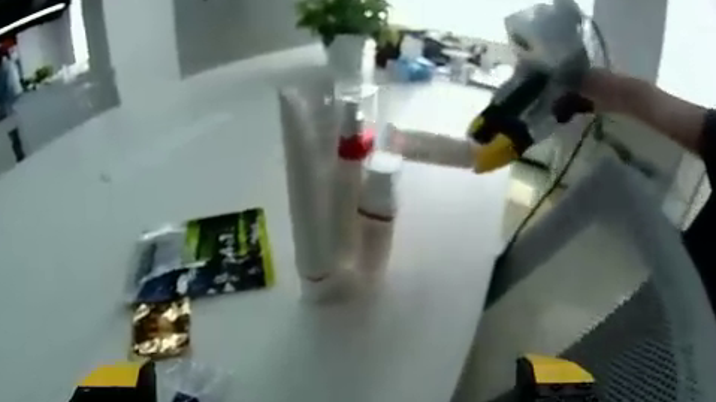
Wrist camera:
Work out whether the shorter bottle located at (x=378, y=187) or the potted plant is the more distant one. potted plant
